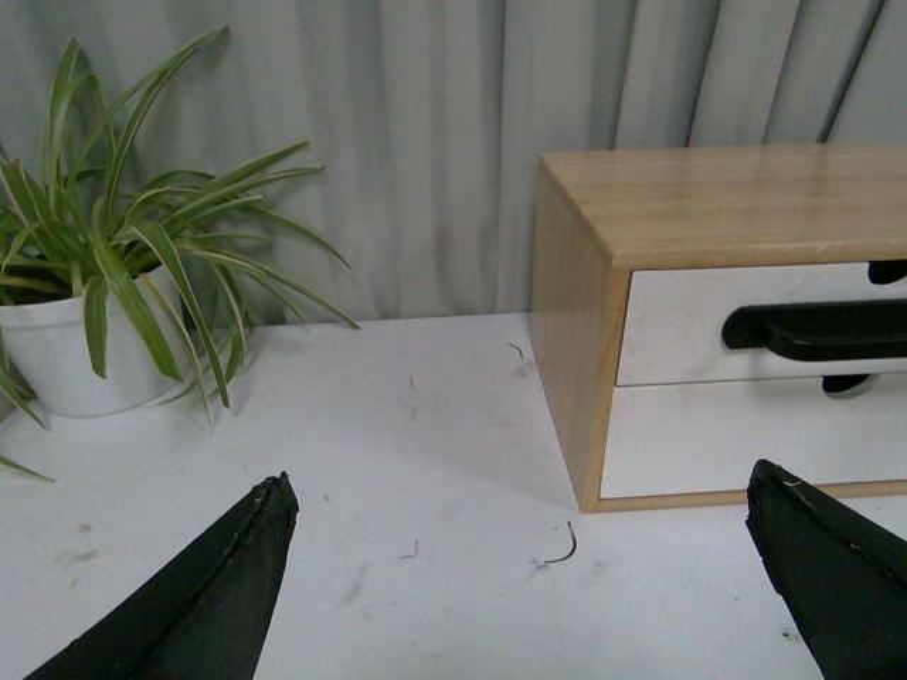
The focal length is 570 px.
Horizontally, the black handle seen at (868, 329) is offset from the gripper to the right.
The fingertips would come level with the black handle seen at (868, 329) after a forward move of 8 in.
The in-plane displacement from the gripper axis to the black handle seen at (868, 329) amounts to 9 in to the right and 3 in down.
